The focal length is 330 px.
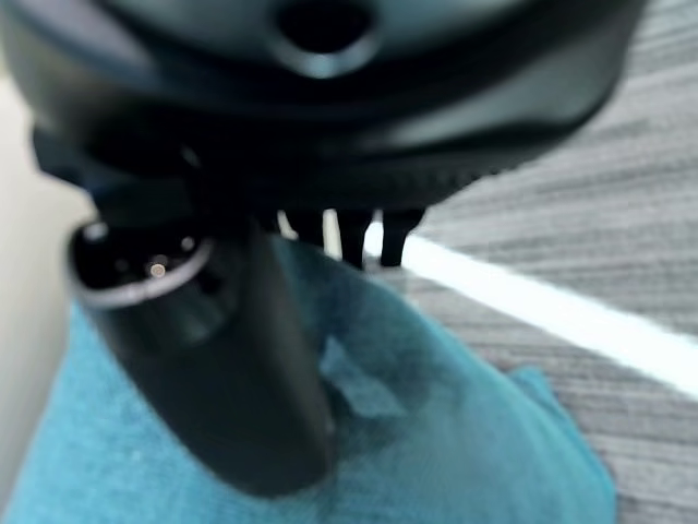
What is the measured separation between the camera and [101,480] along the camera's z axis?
4.06 inches

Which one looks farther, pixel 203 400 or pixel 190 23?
pixel 203 400

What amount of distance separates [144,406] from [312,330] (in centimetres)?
6.2

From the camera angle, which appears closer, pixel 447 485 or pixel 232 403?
pixel 232 403

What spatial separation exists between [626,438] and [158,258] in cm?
37.9

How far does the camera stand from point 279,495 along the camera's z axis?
0.339ft

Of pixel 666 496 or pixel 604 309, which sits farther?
pixel 604 309

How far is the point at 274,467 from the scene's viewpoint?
0.306ft

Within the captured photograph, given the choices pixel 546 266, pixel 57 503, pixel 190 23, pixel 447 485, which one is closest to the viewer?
pixel 190 23

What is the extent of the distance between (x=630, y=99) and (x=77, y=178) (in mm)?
584

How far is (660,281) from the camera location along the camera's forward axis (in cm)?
31.8

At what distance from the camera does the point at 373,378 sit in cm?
13.5

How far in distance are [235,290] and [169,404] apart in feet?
0.104

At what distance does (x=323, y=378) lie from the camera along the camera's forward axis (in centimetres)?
12.5

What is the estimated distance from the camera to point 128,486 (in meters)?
0.103

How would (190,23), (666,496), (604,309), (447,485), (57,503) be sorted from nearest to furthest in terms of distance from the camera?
(190,23), (57,503), (447,485), (666,496), (604,309)

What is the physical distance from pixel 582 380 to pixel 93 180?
0.391 m

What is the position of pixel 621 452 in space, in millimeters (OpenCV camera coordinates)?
(233, 153, 279)

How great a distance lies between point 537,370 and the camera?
0.338 meters

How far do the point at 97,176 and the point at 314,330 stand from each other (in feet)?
0.279

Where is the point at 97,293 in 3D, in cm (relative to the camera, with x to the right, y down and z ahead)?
(-4.4, 0.4, 5.8)

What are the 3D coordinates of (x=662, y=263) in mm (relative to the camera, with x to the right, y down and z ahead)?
(310, -9, 323)

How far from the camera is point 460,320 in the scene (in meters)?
0.403
